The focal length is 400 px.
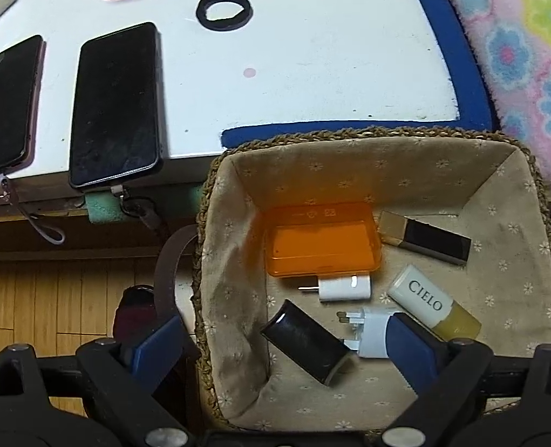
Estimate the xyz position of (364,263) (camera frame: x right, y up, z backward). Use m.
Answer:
(0.066, -0.030, -0.294)

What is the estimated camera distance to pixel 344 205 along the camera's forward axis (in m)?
0.31

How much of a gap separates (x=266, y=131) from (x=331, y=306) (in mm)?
144

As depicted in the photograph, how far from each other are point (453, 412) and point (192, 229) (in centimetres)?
20.1

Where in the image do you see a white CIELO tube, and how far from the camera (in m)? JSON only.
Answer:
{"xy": [431, 303], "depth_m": 0.289}

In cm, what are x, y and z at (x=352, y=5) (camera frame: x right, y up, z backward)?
(7.1, 20.6, -33.6)

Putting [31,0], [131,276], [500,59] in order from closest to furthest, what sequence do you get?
[500,59] → [31,0] → [131,276]

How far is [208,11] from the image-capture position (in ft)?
1.12

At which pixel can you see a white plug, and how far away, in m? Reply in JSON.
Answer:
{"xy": [364, 324], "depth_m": 0.274}

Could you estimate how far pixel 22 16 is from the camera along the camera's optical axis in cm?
37.1

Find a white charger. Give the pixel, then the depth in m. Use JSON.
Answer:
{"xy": [345, 289], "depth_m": 0.295}

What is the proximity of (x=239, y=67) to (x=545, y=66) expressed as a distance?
0.814ft

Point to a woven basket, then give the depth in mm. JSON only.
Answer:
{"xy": [520, 177], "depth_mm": 247}

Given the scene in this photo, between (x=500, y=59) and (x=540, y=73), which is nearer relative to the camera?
(x=540, y=73)

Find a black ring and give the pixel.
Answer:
(225, 11)

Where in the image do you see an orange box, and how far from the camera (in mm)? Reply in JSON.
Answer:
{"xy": [320, 241], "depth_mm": 308}

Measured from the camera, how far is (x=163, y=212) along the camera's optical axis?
0.33 meters

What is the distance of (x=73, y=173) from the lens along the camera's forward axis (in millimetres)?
278

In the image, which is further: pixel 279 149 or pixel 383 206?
pixel 383 206

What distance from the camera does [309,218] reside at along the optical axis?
1.024 ft

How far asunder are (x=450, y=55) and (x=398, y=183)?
5.27 inches

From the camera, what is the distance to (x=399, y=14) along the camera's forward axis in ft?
1.09

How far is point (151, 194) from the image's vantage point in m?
0.32
